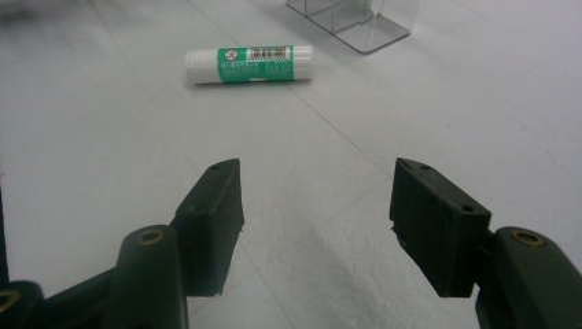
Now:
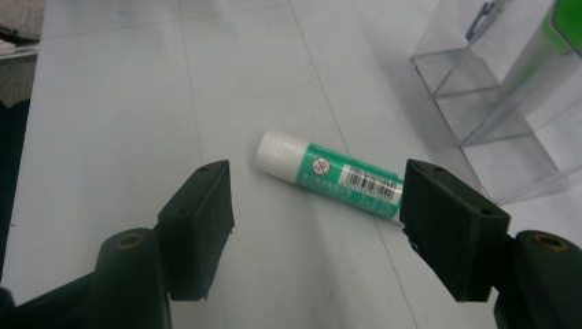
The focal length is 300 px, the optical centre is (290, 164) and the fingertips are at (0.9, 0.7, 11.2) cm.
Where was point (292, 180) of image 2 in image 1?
[219, 80]
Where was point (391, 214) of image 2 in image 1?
[291, 69]
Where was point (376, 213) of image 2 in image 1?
[283, 76]
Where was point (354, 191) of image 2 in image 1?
[259, 61]
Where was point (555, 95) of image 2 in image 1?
out of view
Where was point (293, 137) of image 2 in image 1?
[206, 49]
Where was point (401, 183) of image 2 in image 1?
[288, 46]
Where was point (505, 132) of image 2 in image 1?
[360, 18]
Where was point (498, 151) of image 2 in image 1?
[360, 29]
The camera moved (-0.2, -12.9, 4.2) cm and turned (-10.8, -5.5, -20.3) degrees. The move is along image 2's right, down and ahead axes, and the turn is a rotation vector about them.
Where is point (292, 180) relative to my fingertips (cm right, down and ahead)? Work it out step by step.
In image 1: (219, 80)
Lens distortion: small
With the camera's turn undone = (219, 80) rotated by (10.8, 5.5, 20.3) degrees = (290, 1)
Shift in y = 1 - 180 = -179 px
Pixels from centre = 1 - 164 = -163 px
Depth = (focal length · move down - pixels from centre · move ahead) / shift = (300 · (-12.9) - (-163) · 4.2) / (-179) = (-3870 - (-684.6)) / (-179) = -3185.4 / (-179) = 17.8 cm
Right of the camera = (x - centre x) · depth / focal length = (292 - 290) · 17.8 / 300 = 0.1 cm
Down from the camera = (y - centre y) · depth / focal length = (180 - 164) · 17.8 / 300 = 0.9 cm
From the fingertips = (right, down, depth) - fingertips = (0.1, 0.9, 17.8) - (0.9, 0.7, 11.2) = (-0.8, 0.2, 6.6) cm
Is that point where the fingertips would close? no
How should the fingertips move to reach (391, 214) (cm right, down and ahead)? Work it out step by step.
In image 1: (291, 69)
Lens distortion: small
With the camera's turn undone = (291, 69) rotated by (10.8, 5.5, 20.3) degrees = (367, 14)
Shift in y = 14 - 214 = -200 px
Pixels from centre = 14 - 164 = -150 px
Depth = (focal length · move down - pixels from centre · move ahead) / shift = (300 · (-12.9) - (-150) · 4.2) / (-200) = (-3870 - (-630)) / (-200) = -3240 / (-200) = 16.2 cm
Right of the camera = (x - centre x) · depth / focal length = (391 - 290) · 16.2 / 300 = 5.5 cm
Down from the camera = (y - centre y) · depth / focal length = (214 - 164) · 16.2 / 300 = 2.7 cm
From the fingertips = (right, down, depth) - fingertips = (5.5, 2.7, 16.2) - (0.9, 0.7, 11.2) = (4.6, 2.0, 5.0) cm
Is that point where the fingertips would close? no
